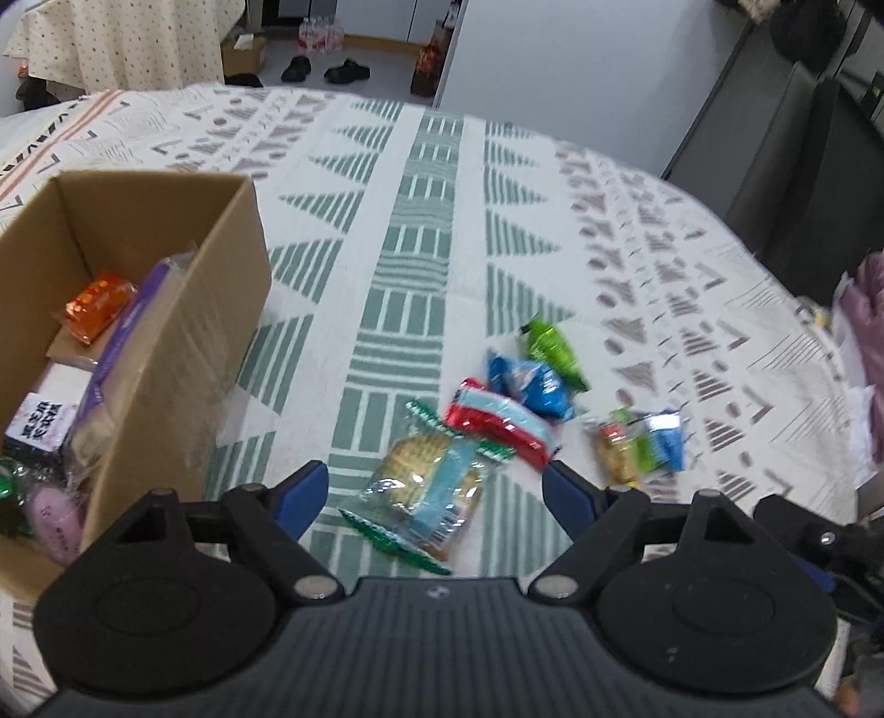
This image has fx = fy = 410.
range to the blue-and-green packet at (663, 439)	23 centimeters
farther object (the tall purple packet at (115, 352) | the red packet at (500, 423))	The red packet
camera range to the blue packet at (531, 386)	23 centimeters
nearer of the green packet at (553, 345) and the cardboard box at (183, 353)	The cardboard box
